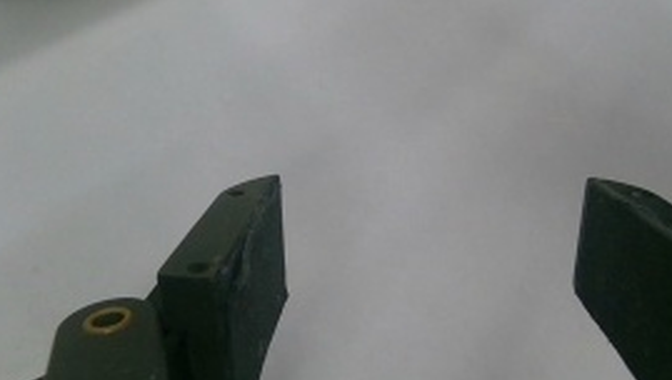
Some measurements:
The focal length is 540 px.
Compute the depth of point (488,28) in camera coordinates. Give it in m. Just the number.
0.245
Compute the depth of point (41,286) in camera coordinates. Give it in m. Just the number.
0.141
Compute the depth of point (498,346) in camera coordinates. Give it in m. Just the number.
0.171
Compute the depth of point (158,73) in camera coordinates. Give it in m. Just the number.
0.181
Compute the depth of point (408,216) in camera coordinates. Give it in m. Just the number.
0.184
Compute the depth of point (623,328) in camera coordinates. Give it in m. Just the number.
0.087
